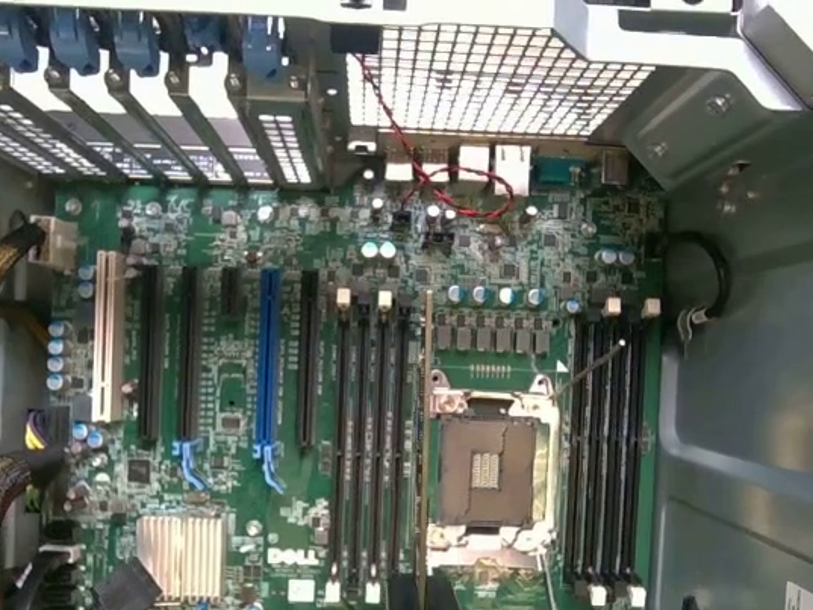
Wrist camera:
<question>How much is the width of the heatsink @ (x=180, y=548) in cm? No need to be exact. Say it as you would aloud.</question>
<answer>four centimetres</answer>
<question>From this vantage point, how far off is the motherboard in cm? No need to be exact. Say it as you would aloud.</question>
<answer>thirty-two centimetres</answer>
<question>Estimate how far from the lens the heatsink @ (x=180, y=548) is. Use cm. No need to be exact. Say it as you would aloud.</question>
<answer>thirty-one centimetres</answer>
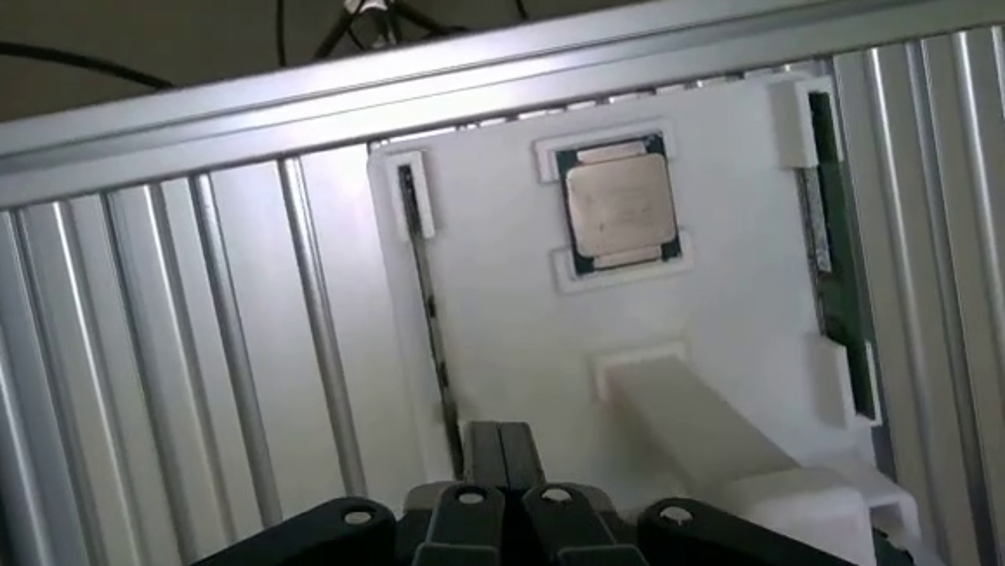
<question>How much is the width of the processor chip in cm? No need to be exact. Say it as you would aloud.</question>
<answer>four centimetres</answer>
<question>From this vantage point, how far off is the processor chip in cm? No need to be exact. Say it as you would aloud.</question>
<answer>twenty-eight centimetres</answer>
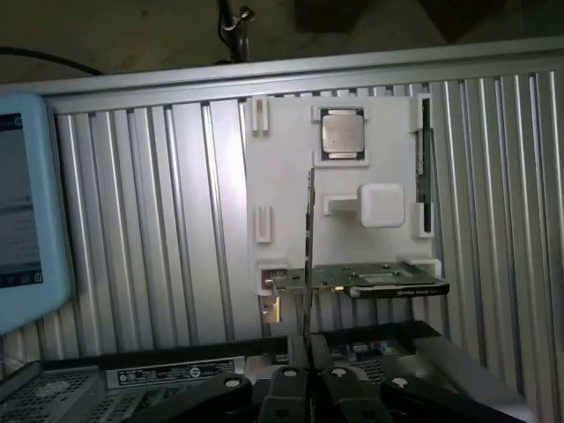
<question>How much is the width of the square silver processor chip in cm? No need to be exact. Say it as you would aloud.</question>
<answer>four centimetres</answer>
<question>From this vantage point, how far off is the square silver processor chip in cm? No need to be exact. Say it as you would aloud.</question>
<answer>thirty-five centimetres</answer>
